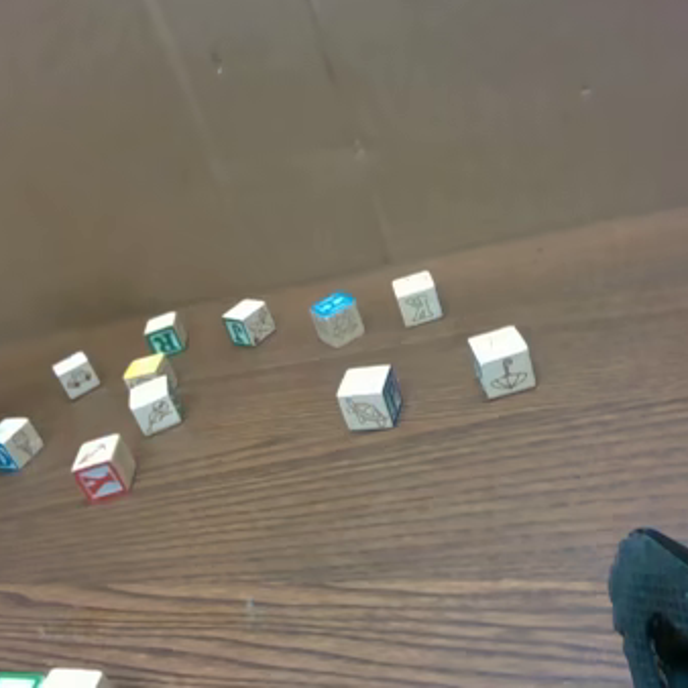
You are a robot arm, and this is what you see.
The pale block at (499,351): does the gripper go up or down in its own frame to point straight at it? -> down
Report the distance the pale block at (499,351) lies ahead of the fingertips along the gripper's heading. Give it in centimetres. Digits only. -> 28.1
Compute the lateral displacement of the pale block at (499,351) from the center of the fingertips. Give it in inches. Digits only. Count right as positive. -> 4.7
